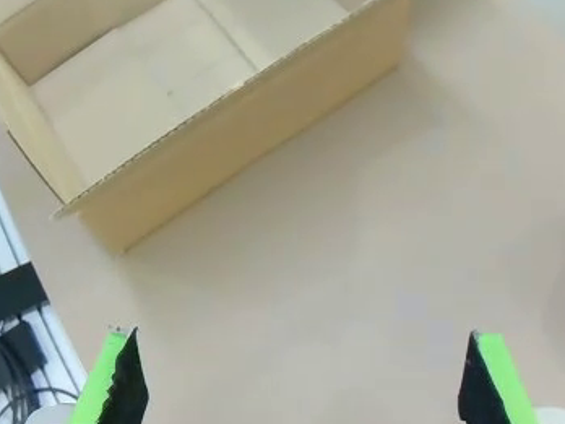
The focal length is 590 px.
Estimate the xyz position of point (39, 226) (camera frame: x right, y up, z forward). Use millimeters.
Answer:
(-249, -17, 570)

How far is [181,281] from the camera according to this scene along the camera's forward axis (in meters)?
0.534

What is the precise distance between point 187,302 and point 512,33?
1.451ft

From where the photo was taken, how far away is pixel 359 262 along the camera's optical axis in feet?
1.713

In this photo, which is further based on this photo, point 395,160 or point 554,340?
point 395,160

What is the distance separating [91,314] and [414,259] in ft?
0.993

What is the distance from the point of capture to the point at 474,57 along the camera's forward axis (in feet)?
1.928

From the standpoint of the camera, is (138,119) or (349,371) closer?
(349,371)

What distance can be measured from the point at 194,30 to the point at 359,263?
325 millimetres

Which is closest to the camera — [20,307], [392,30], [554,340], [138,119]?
[554,340]

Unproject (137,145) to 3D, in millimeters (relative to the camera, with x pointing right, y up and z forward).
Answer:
(-149, 67, 590)

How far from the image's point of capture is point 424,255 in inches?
20.36

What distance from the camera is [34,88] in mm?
633

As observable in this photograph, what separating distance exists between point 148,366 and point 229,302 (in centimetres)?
9.3

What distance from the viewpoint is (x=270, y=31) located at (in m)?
0.626

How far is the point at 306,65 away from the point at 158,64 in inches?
8.38

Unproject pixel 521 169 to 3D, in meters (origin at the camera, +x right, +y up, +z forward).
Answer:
(0.231, 0.039, 0.536)

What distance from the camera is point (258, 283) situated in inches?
20.70

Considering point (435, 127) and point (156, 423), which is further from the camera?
point (435, 127)

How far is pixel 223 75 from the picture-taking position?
0.611 meters

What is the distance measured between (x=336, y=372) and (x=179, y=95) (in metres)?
0.325

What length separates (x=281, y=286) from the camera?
52.2 centimetres

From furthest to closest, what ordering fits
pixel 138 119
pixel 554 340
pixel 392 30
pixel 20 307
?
1. pixel 20 307
2. pixel 138 119
3. pixel 392 30
4. pixel 554 340
